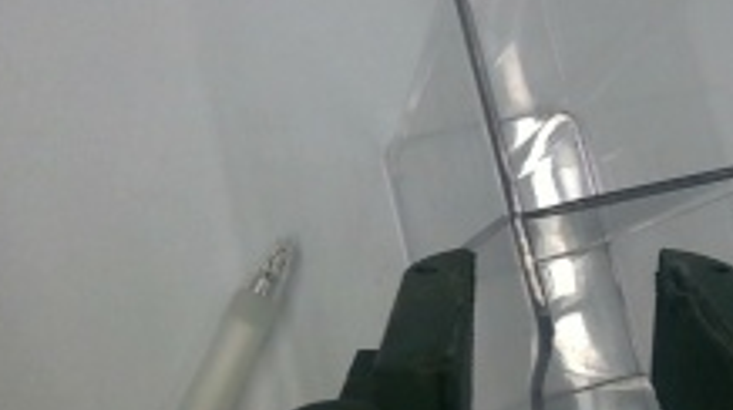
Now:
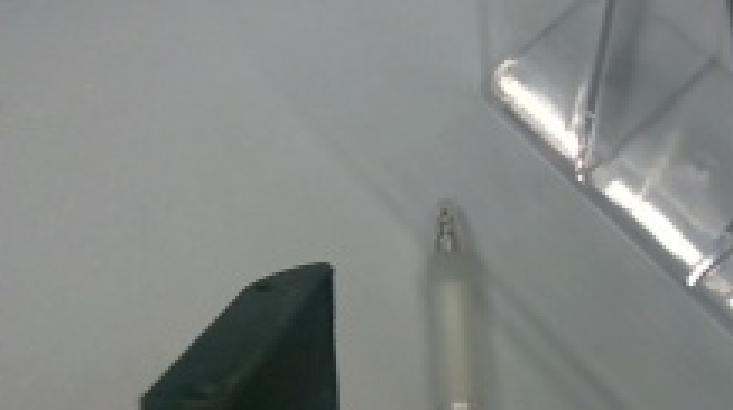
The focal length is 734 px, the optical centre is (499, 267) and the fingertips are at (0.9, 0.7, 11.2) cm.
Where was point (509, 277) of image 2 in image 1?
[304, 339]
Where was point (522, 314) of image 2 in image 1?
[299, 377]
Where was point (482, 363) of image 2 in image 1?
[230, 409]
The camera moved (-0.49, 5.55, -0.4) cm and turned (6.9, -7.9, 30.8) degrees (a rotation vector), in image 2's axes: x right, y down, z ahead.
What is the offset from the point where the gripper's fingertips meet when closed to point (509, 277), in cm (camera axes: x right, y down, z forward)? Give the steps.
Same point in image 1: (304, 339)
Lens distortion: small
Without the rotation = (304, 339) rotated by (-6.9, 7.9, -30.8) degrees = (488, 488)
Disparity in y = 488 - 277 = 211 px
Pixels from centre = 488 - 267 = 221 px
Depth = (focal length * move down - pixels from centre * move ahead) / disparity = (734 * 5.55 - 221 * (-0.4)) / 211 = (4073.7 - (-88.4)) / 211 = 4162.1 / 211 = 19.7 cm
Right of the camera = (x - centre x) * depth / focal length = (509 - 499) * 19.7 / 734 = 0.3 cm
Down from the camera = (y - centre y) * depth / focal length = (277 - 267) * 19.7 / 734 = 0.3 cm
From the fingertips = (right, down, depth) - fingertips = (0.3, 0.3, 19.7) - (0.9, 0.7, 11.2) = (-0.6, -0.4, 8.5) cm
Between the fingers? no
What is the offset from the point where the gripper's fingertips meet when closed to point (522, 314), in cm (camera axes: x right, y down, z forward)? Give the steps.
Same point in image 1: (299, 377)
Lens distortion: small
Without the rotation = (299, 377) rotated by (-6.9, 7.9, -30.8) degrees = (503, 524)
Disparity in y = 524 - 314 = 210 px
Pixels from centre = 524 - 267 = 257 px
Depth = (focal length * move down - pixels from centre * move ahead) / disparity = (734 * 5.55 - 257 * (-0.4)) / 210 = (4073.7 - (-102.8)) / 210 = 4176.5 / 210 = 19.9 cm
Right of the camera = (x - centre x) * depth / focal length = (522 - 499) * 19.9 / 734 = 0.6 cm
Down from the camera = (y - centre y) * depth / focal length = (314 - 267) * 19.9 / 734 = 1.3 cm
From the fingertips = (right, down, depth) - fingertips = (0.6, 1.3, 19.9) - (0.9, 0.7, 11.2) = (-0.3, 0.6, 8.7) cm
Between the fingers? no
